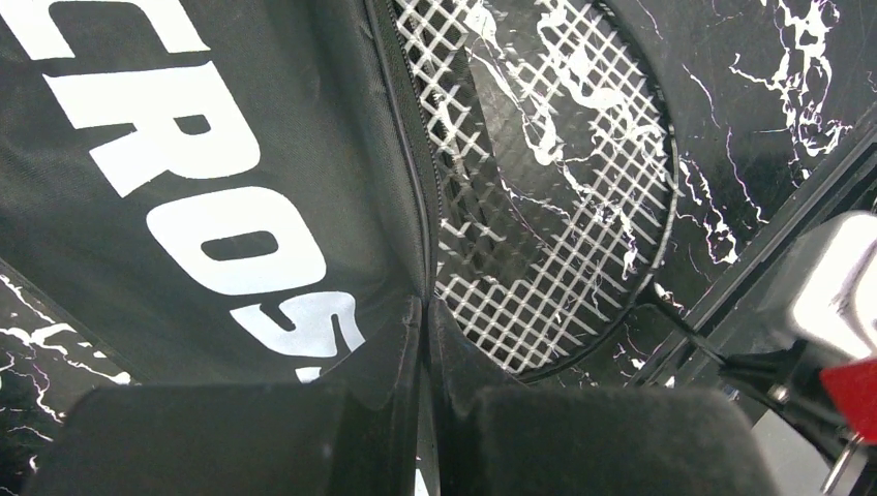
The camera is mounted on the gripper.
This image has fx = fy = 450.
Input: How wide is the white lettering at pixel (199, 219) where the fingers would close on it?
Output: roughly 60 millimetres
Input: what is distance of the white lettering at pixel (199, 219) to the camera
Output: roughly 193 millimetres
